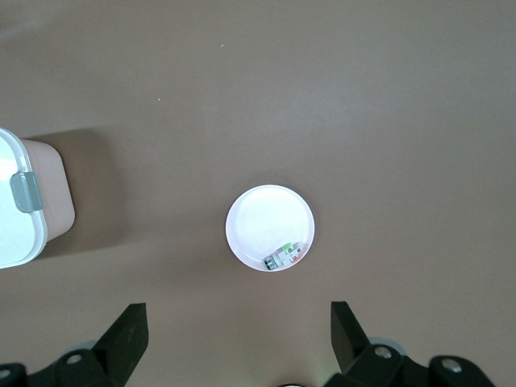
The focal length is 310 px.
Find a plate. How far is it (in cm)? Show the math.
Pixel: (269, 218)
Edge pixels: (226, 228), (314, 228)
Apparent size = 314 - 226 = 88 px
Real size ~ 18.3 cm
Depth = focal length * real size / apparent size = 310 * 18.3 / 88 = 64.5 cm
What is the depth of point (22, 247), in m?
0.52
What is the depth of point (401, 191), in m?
0.65
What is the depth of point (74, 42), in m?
0.62
